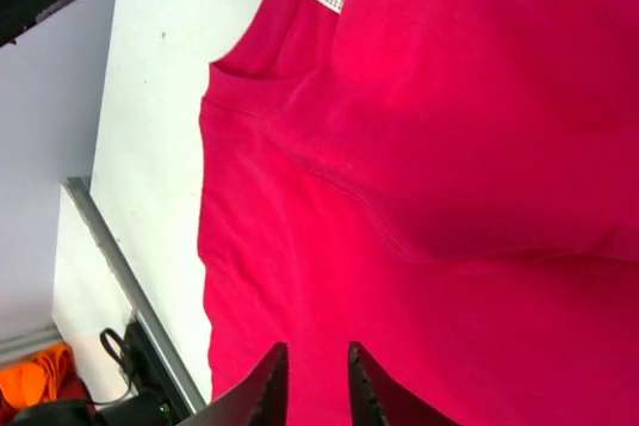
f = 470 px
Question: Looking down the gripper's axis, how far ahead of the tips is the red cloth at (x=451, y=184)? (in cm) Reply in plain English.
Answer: 7.2 centimeters more.

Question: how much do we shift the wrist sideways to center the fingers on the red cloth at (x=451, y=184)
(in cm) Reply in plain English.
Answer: About 5.3 centimeters right.

